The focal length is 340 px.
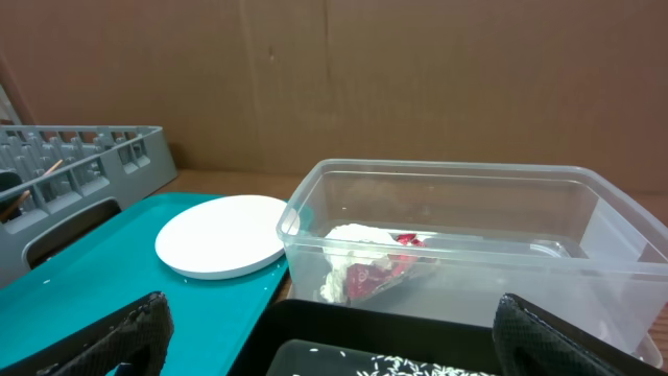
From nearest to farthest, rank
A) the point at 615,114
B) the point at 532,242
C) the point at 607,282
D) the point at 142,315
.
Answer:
1. the point at 142,315
2. the point at 607,282
3. the point at 532,242
4. the point at 615,114

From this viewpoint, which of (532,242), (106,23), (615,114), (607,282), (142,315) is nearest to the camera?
(142,315)

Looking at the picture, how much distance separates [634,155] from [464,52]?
30.6 centimetres

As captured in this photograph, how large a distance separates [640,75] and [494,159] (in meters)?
0.216

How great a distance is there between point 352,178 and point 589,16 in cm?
39.1

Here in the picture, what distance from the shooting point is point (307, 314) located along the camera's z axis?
0.983 ft

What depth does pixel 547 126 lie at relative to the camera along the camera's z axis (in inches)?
20.83

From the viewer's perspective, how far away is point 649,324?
0.254m

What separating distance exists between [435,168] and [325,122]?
0.263 m

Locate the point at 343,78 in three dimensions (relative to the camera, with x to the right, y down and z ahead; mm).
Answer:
(22, -182, 573)

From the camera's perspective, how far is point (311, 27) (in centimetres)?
54.9

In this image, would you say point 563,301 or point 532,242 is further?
point 532,242

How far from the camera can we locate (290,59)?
1.901 feet

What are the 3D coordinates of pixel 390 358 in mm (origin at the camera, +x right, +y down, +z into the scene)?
(51, 147, 287)

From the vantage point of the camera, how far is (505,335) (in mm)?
89

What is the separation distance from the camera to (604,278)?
24.0 cm

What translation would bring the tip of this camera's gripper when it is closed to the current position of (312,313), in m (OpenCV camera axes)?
(-0.016, 0.077, 0.203)

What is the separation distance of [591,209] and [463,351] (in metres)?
0.217

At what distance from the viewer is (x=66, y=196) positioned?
477 mm

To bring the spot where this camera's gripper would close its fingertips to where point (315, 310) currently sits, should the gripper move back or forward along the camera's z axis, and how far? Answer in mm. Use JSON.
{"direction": "forward", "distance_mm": 201}

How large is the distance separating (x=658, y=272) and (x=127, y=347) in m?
0.306

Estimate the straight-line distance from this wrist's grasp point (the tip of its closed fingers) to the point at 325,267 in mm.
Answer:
204

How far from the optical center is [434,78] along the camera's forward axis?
53.8 centimetres

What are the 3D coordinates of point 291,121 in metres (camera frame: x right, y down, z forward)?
(-0.073, -0.121, 0.631)

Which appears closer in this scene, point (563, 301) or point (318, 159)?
point (563, 301)

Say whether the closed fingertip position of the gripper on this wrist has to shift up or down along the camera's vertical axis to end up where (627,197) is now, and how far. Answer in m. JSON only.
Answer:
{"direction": "up", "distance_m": 0.024}

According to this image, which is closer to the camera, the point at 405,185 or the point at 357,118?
the point at 405,185
